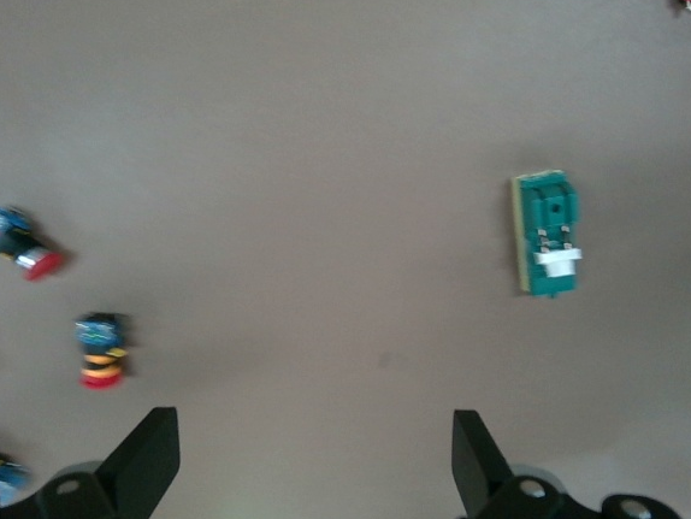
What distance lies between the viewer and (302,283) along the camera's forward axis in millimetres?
496

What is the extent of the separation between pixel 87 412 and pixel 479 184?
503mm

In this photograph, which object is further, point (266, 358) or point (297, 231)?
point (266, 358)

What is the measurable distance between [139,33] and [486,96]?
33.9 centimetres

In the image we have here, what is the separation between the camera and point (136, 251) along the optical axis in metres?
0.486

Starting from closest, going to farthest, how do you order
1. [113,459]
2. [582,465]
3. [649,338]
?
[113,459] → [649,338] → [582,465]

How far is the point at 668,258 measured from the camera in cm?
49.6

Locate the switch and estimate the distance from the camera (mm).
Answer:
[545,249], 444 mm

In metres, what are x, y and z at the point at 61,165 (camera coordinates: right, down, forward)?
(-0.285, -0.094, 0.465)

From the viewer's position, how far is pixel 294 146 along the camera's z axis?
1.521 feet

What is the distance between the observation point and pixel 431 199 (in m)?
0.478

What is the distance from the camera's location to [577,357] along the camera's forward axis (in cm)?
52.1

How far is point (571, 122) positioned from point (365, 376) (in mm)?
341

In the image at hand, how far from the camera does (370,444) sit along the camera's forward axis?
54.3 cm

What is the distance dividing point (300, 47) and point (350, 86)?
60 millimetres

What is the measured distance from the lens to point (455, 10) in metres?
0.437

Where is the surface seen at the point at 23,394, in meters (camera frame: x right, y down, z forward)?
(-0.365, 0.153, 0.523)

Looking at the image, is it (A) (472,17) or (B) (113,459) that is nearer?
(B) (113,459)
